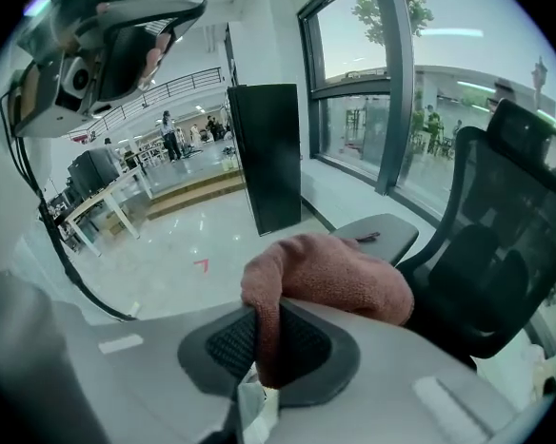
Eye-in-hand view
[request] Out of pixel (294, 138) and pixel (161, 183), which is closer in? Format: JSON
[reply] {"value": "pixel (294, 138)"}
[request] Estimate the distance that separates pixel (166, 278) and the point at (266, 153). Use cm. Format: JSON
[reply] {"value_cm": 127.0}
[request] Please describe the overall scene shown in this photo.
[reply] The photo shows a bright indoor space with a glossy pale floor, large windows along one side and a tall dark cabinet-like object near the centre. In the foreground, a gripper holds a reddish-brown cloth over a pale surface, with a black mesh office chair to the right. People and tables are visible in the background.
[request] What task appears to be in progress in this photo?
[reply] The gripper appears to be handling a cloth over a pale surface, possibly to wipe or fold it.
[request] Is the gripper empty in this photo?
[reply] No, the gripper is holding a piece of cloth.
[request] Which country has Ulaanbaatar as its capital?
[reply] Mongolia
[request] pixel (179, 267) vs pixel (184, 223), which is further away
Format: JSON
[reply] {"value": "pixel (184, 223)"}
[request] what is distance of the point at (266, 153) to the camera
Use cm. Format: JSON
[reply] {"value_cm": 84.5}
